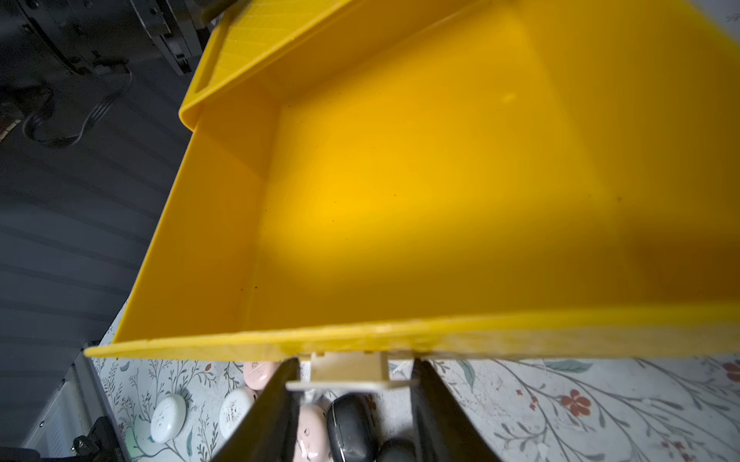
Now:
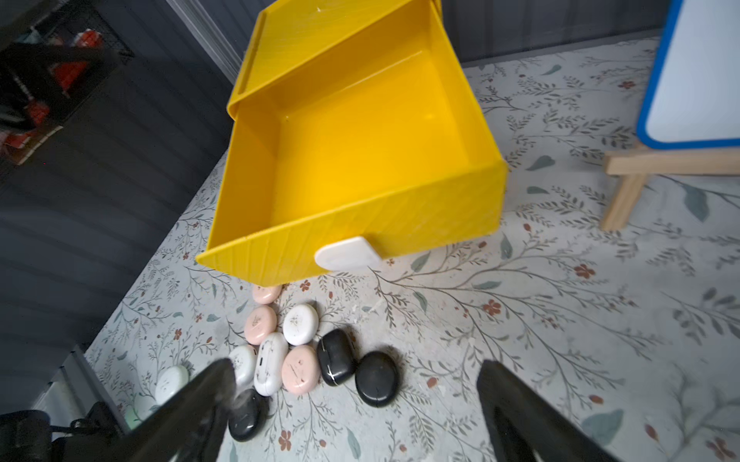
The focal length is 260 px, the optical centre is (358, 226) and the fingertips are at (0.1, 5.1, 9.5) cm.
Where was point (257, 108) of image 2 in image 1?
[235, 103]
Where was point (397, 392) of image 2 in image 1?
out of view
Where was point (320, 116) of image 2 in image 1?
[334, 107]
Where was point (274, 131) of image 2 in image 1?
[264, 135]
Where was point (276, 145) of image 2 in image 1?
[267, 156]
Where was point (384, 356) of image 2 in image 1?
[415, 451]
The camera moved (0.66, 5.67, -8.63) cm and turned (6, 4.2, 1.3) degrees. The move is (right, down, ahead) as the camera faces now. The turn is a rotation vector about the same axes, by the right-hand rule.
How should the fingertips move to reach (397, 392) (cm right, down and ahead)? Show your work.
In image 1: out of view, so can't triangulate
Estimated depth ≈ 26.3 cm
Right of the camera ≈ 4.0 cm
Down from the camera ≈ 15.8 cm
Offset = (right, down, depth) - fingertips = (4.0, 15.8, 26.3) - (0.1, 5.1, 9.5) = (3.9, 10.7, 16.8) cm
Would the fingertips close on that exact spot? no
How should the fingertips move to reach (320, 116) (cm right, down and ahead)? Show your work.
In image 1: (334, 107)
Lens distortion: small, but non-square pixels can throw off triangulation
Estimated depth ≈ 28.5 cm
Right of the camera ≈ -4.1 cm
Down from the camera ≈ -11.2 cm
Offset = (right, down, depth) - fingertips = (-4.1, -11.2, 28.5) - (0.1, 5.1, 9.5) = (-4.2, -16.3, 19.0) cm
Would the fingertips close on that exact spot? no
